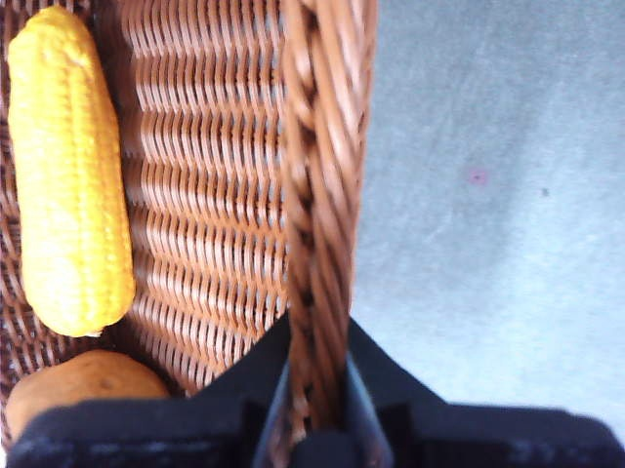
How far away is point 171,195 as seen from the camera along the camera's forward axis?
19.9 centimetres

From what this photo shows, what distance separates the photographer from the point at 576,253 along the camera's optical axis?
257mm

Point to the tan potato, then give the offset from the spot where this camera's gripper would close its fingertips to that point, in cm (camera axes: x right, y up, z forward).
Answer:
(83,385), offset (-11.3, -4.3, 8.6)

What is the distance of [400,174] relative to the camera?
26.9cm

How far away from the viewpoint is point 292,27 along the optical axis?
3.37 inches

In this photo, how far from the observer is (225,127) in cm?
17.7

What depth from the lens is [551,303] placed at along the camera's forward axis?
0.266 m

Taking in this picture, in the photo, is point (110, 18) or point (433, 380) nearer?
point (110, 18)

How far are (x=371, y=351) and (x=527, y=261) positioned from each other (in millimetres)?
199

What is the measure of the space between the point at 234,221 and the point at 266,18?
78mm

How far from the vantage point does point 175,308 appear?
0.209m

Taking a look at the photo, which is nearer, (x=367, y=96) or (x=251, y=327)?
(x=367, y=96)

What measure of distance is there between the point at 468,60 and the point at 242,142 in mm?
149

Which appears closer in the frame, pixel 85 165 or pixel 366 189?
pixel 85 165

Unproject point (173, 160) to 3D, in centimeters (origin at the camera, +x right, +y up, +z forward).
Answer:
(-6.5, 3.2, 19.5)

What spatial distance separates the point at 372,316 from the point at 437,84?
0.150m

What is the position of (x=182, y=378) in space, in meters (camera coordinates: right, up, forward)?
(-0.067, -0.071, 0.213)

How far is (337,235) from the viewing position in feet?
0.302
